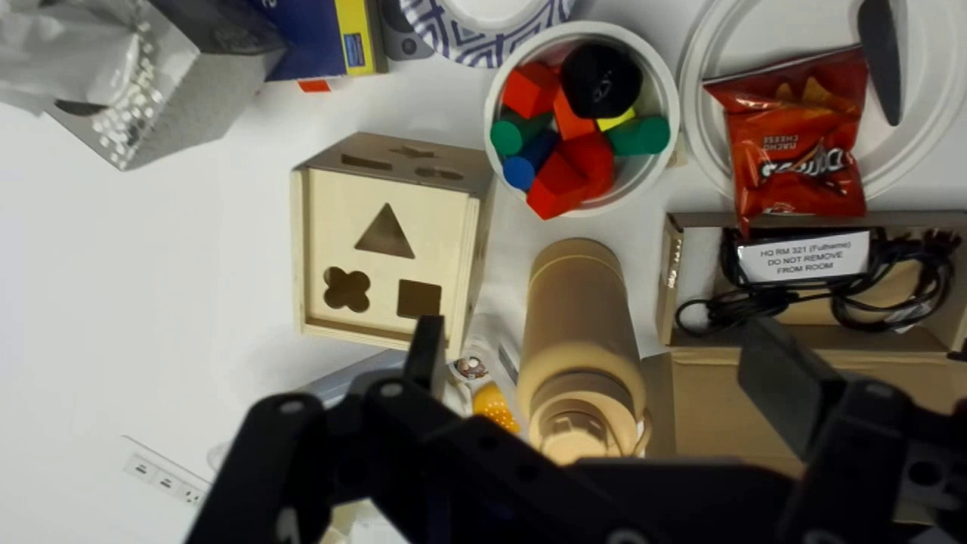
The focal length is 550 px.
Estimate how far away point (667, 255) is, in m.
0.52
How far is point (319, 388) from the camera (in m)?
0.65
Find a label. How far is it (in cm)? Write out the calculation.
Pixel: (827, 255)
Edges: (802, 238), (807, 279)
Size in the image = √((807 - 802)² + (279 - 238)²) = 41 px
True size ≈ 3.9 cm
Depth = focal length × true size / size in the image = 550 × 3.9 / 41 = 52.3 cm
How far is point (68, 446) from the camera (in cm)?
77.7
